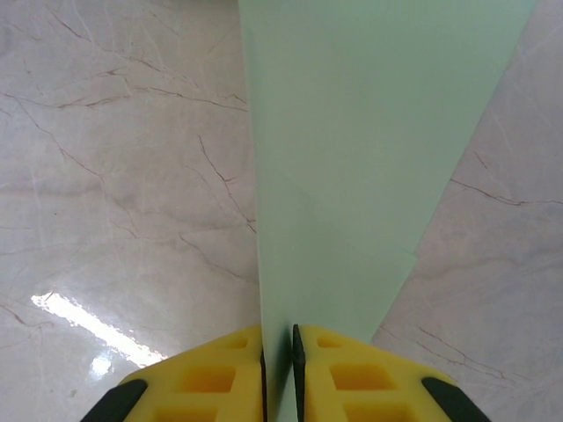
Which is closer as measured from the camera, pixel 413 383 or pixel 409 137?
pixel 413 383

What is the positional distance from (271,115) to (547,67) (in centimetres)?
9.2

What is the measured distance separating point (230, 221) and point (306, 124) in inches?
1.54

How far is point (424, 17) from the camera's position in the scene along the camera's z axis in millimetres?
111

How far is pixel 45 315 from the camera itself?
0.106 meters

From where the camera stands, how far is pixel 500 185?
11.1cm

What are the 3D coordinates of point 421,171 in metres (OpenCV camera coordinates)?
(0.046, -0.013, 0.109)

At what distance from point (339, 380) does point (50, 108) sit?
114 mm

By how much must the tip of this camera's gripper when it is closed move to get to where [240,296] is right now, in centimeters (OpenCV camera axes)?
(-1.3, -0.9, 1.5)

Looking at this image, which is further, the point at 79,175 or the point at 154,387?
the point at 79,175

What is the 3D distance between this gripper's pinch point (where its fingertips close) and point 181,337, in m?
0.034

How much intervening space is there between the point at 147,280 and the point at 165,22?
0.082 meters

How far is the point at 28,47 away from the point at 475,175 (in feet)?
0.485

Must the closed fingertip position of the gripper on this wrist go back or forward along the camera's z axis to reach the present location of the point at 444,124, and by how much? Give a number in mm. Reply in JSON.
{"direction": "forward", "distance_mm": 17}

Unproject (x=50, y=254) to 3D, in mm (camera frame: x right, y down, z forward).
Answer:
(-70, 13, 106)

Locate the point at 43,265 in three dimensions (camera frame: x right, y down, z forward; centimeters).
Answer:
(-7.3, 1.6, 10.6)

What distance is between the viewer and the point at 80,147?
0.353 ft

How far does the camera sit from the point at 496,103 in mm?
111

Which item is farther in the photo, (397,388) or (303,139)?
(303,139)

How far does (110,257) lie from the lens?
107 mm

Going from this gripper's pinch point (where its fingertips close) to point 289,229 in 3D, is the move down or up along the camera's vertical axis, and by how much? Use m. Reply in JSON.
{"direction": "up", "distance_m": 0.030}

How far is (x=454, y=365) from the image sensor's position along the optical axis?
109 millimetres

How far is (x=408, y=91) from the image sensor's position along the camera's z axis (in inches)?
4.32

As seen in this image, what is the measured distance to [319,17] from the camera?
11.0 centimetres

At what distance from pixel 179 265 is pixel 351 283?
0.054 meters
